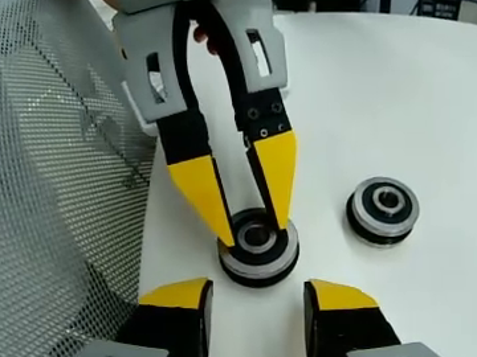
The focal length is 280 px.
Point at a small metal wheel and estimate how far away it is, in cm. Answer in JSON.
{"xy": [263, 255], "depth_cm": 12.8}
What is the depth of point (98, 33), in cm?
24.3
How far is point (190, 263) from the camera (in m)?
0.14
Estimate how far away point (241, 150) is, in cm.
21.7
